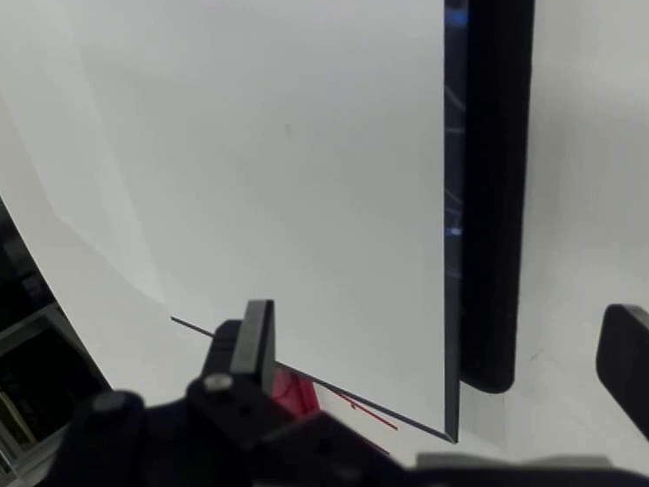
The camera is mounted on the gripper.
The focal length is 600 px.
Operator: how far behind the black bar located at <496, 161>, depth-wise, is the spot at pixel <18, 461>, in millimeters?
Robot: approximately 1236 millimeters
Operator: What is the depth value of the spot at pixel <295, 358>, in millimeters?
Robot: approximately 326 millimeters
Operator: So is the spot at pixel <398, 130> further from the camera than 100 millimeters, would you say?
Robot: yes
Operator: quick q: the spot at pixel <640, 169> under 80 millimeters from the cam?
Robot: no
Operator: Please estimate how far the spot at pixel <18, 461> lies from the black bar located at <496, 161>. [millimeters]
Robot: approximately 1583 millimeters
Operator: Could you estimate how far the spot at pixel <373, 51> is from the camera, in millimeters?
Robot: approximately 198 millimeters
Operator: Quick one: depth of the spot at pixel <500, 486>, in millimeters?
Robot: approximately 86 millimeters
